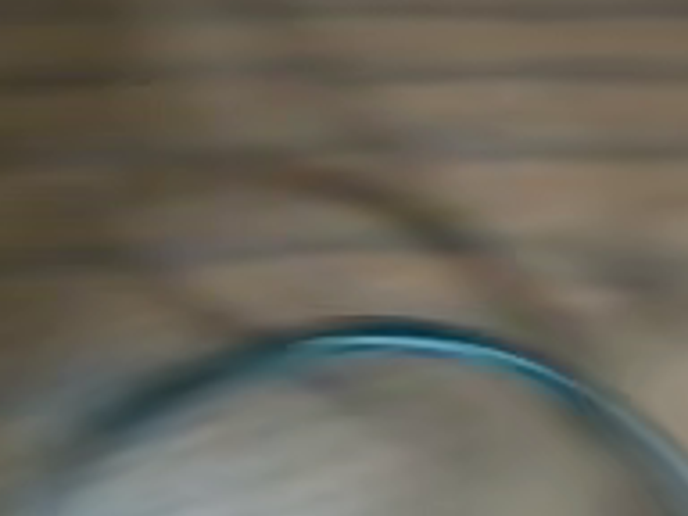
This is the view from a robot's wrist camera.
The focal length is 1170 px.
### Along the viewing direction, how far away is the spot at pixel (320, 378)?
The spot at pixel (320, 378) lies at roughly 6.9in from the camera.

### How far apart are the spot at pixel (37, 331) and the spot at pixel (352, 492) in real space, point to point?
As the crow flies, the spot at pixel (37, 331) to the spot at pixel (352, 492) is 2.0in.

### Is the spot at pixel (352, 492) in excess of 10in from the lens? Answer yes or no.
No

